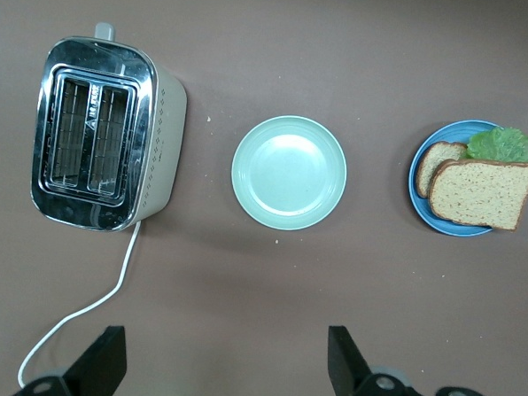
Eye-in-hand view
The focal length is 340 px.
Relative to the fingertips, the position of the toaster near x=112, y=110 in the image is higher.
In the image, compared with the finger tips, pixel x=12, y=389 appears lower.
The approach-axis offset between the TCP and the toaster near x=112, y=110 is 32.3 centimeters.
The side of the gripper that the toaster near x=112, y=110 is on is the left.
